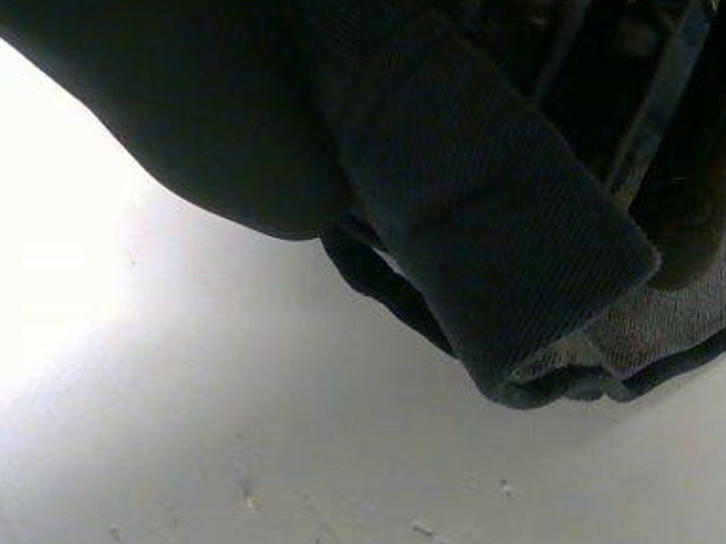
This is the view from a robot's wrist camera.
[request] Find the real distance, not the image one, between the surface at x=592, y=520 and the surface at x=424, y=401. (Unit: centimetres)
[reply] approximately 3.7 cm
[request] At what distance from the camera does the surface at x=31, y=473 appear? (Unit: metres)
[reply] approximately 0.125 m
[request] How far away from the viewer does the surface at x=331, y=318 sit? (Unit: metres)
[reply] approximately 0.138 m
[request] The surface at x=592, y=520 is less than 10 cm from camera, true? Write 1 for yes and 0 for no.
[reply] 0
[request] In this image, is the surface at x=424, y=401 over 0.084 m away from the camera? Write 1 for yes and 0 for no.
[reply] 1
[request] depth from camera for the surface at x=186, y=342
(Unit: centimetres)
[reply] approximately 13.5 cm
